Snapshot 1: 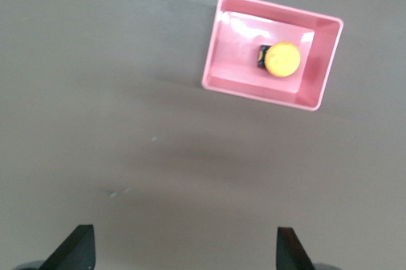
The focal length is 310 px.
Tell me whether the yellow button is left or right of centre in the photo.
right
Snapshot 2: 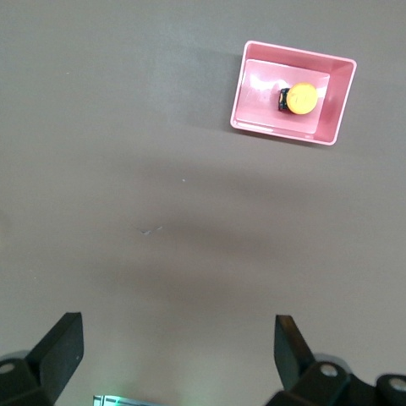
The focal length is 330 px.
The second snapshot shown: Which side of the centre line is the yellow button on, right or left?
right
